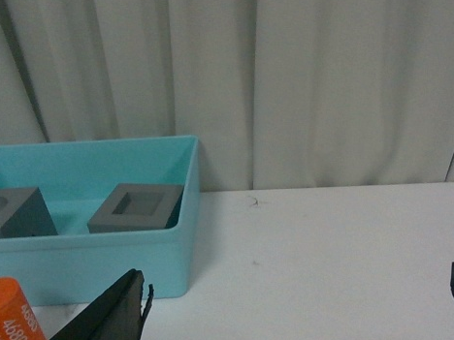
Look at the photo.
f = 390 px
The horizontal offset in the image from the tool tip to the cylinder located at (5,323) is 0.224 meters left.
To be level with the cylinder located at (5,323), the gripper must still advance 0.152 meters.
